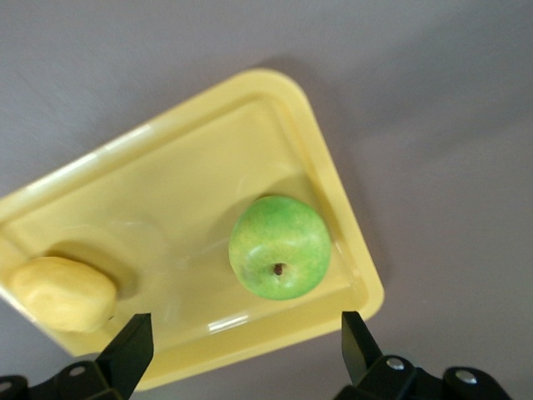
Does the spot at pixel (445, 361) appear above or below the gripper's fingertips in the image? below
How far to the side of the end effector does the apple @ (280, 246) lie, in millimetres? 20 millimetres to the right
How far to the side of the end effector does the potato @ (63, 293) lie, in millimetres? 172 millimetres to the left
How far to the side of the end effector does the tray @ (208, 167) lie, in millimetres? 38 millimetres to the left
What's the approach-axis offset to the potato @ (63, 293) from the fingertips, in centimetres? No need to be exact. around 12 centimetres
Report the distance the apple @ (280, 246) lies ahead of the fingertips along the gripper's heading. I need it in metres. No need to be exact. around 0.07 metres
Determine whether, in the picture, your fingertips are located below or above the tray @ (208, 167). below
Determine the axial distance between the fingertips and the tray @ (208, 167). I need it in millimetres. around 117 millimetres
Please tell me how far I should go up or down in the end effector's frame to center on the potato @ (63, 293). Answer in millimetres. 38 millimetres down
